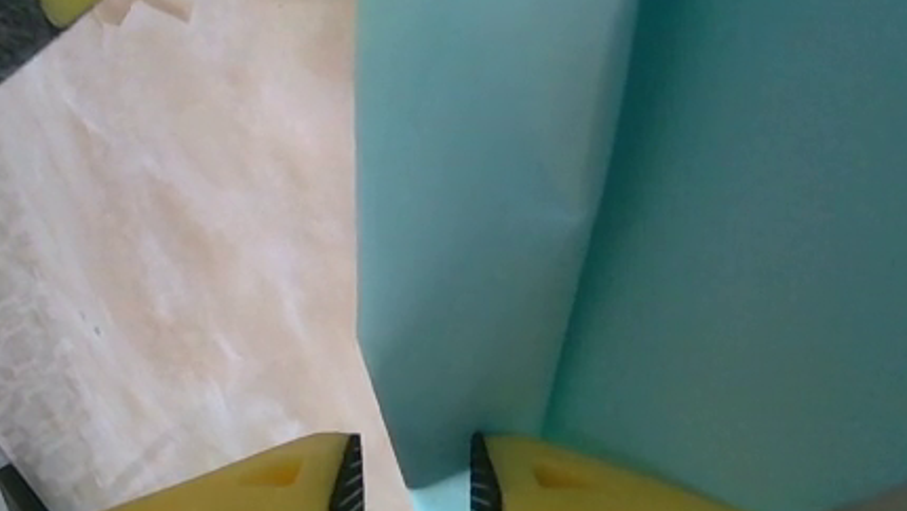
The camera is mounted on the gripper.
With respect to the fingers, the paper at x=751, y=66 is located on the right.
